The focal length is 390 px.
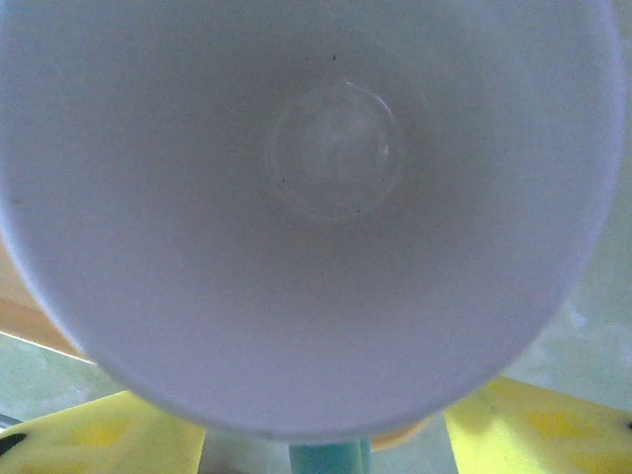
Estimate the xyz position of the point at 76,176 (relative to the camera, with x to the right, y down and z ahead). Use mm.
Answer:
(-41, -10, 64)

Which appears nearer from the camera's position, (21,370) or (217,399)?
(217,399)

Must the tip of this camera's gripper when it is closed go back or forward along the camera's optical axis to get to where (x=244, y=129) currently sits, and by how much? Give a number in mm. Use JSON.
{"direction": "forward", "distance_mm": 27}

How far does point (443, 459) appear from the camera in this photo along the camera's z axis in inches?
6.90

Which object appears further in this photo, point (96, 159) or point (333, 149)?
point (333, 149)

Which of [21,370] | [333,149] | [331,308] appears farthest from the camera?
[21,370]

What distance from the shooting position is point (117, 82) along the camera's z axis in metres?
0.068

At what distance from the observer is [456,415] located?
0.281 ft

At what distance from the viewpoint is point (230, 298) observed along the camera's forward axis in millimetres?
79

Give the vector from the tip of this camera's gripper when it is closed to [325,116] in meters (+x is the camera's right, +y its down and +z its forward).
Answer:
(0.001, -0.081, 0.047)

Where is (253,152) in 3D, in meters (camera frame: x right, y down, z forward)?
(-0.022, -0.029, 0.131)

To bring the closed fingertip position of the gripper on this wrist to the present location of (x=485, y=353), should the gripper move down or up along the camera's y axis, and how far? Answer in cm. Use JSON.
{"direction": "up", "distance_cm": 2.1}

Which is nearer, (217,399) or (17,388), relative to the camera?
(217,399)

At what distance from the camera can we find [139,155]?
78mm

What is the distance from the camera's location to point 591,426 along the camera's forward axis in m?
0.064

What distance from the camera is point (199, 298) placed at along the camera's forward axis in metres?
0.074

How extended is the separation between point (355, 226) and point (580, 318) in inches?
3.96

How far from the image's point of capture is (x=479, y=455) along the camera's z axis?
74 mm

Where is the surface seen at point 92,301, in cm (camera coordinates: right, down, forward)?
(-3.6, 1.0, 6.1)

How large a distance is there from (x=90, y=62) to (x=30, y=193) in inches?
0.92

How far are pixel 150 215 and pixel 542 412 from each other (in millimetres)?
84

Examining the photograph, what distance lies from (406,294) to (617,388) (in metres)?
0.147

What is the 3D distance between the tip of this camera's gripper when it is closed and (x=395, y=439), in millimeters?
92

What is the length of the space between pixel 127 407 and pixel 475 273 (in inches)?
2.68

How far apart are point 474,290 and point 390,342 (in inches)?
0.62

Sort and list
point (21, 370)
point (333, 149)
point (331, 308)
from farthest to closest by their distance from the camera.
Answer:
point (21, 370) → point (333, 149) → point (331, 308)

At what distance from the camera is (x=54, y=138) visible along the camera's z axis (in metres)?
0.060
